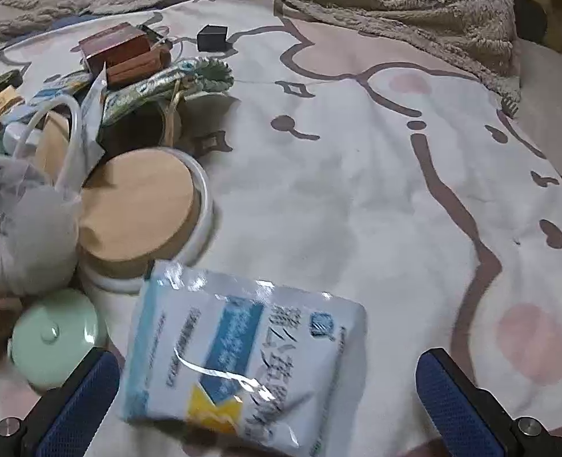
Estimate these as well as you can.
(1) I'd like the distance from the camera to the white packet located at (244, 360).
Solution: 117mm
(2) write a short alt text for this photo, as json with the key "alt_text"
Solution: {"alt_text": "a pile of small household items on a pale patterned cloth, seen between two gripper fingers"}
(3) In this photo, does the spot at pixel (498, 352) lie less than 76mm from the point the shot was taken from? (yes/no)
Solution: no
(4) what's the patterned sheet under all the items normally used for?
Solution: covering a bed or other surface
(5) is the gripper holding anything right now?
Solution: no, nothing between its fingers looks gripped
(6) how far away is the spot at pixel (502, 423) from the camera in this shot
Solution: 63mm
